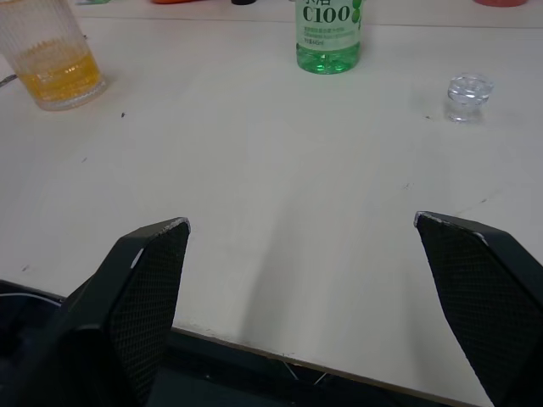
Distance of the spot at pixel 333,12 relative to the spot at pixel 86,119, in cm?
23.9
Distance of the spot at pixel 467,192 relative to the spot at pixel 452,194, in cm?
1.0
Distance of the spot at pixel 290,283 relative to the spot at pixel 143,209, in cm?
10.9
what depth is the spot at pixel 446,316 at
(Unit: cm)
8.7
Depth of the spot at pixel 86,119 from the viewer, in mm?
302
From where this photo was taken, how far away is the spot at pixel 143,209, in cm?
21.4
